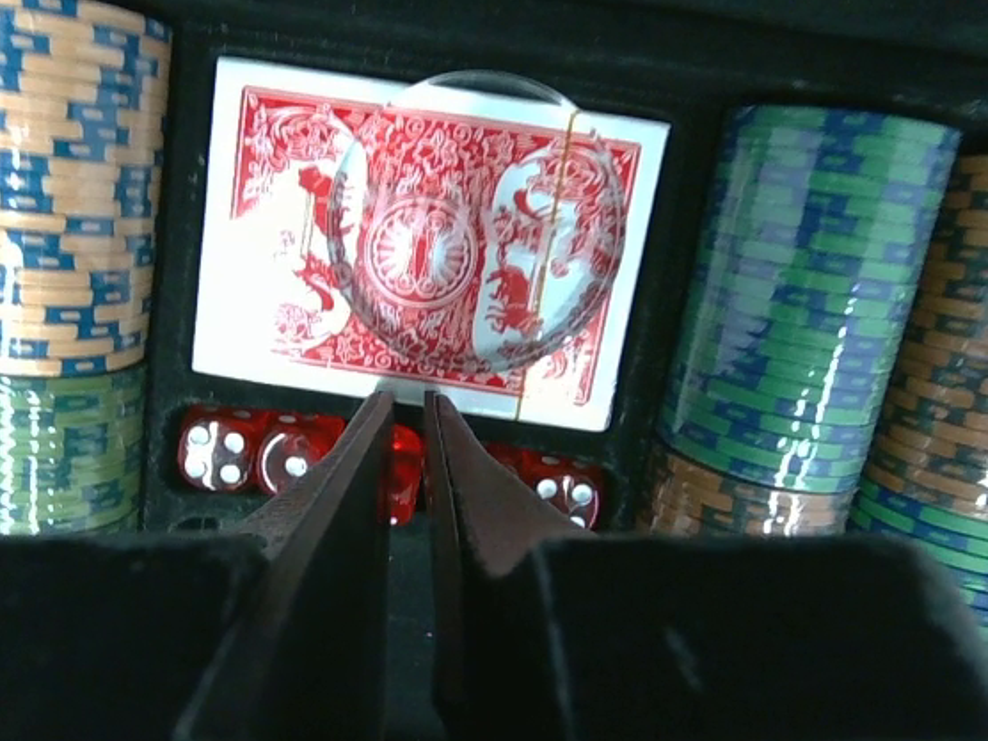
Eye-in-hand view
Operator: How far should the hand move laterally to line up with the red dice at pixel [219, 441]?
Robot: 4.1 cm left
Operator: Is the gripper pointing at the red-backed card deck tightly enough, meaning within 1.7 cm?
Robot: no
